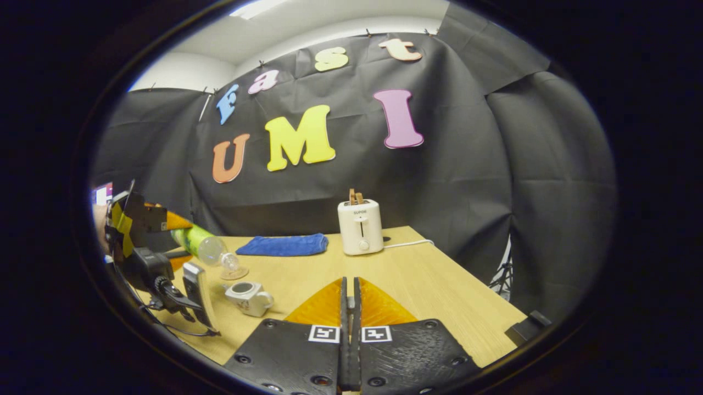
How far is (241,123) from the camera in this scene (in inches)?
32.07

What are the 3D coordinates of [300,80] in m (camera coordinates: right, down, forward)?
(-0.312, -0.803, 0.745)

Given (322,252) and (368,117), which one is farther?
(368,117)

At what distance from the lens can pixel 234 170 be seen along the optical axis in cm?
81.9

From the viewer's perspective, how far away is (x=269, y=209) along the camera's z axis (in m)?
0.787

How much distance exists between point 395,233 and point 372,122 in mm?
536

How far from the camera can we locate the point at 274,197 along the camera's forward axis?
0.784 meters

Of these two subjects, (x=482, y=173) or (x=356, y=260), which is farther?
(x=482, y=173)

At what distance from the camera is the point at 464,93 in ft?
1.724

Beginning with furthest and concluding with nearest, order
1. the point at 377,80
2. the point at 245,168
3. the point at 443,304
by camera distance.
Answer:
the point at 245,168 > the point at 377,80 > the point at 443,304

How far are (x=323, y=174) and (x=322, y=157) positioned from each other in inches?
3.45

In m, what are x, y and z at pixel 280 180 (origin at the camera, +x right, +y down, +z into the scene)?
(-0.352, -0.121, 0.783)

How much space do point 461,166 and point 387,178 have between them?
0.319 metres

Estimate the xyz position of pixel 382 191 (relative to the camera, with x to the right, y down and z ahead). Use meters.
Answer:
(0.120, -0.050, 0.719)

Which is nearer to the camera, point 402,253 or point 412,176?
point 402,253

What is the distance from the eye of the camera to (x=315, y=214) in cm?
76.6

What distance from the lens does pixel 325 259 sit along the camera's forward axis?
19.93 inches

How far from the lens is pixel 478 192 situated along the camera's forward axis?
22.65 inches

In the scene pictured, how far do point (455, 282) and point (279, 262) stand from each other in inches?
18.98

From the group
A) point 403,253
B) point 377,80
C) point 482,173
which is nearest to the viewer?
point 403,253

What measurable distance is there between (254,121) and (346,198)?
760 millimetres

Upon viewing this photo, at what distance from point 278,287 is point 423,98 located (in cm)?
91.6

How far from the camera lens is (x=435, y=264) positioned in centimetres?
36.7
